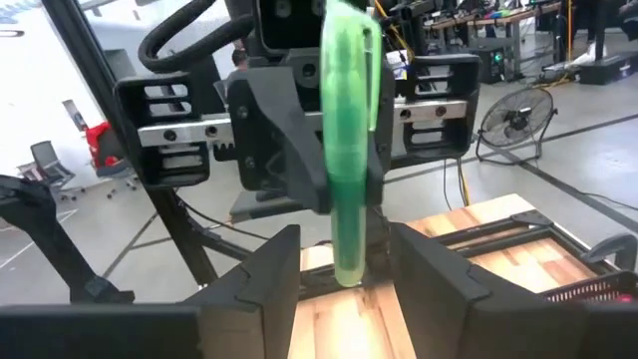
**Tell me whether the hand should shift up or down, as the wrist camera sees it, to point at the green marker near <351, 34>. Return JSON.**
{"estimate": "up"}

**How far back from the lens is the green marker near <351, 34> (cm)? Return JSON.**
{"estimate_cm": 8.5}

